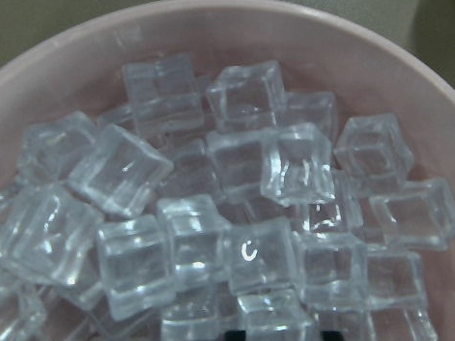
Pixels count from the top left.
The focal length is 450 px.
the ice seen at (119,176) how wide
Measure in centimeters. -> 2.5 cm, roughly.
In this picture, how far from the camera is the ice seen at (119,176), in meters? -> Estimated at 0.147 m.
